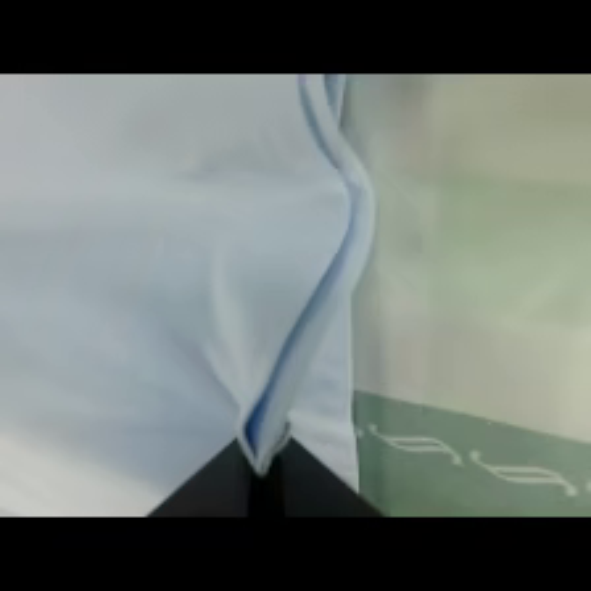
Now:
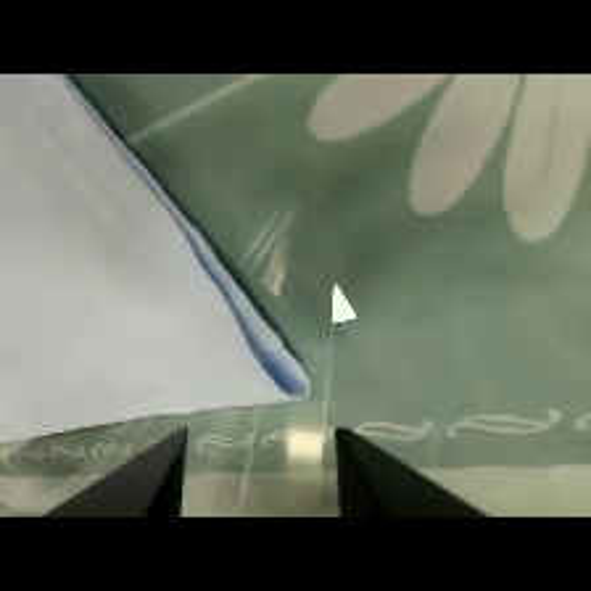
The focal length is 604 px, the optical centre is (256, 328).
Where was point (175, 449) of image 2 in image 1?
on the gripper
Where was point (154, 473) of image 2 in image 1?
on the gripper
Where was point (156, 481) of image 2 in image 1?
on the gripper
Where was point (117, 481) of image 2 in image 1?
on the gripper
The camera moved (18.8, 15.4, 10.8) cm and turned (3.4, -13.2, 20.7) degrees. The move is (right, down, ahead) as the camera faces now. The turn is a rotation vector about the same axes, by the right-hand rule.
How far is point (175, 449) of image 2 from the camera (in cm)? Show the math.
Match in image 1: it moves with the camera, so can't triangulate
Estimated depth ≈ 17.2 cm
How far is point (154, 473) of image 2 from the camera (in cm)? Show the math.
Match in image 1: it moves with the camera, so can't triangulate
Estimated depth ≈ 15.4 cm
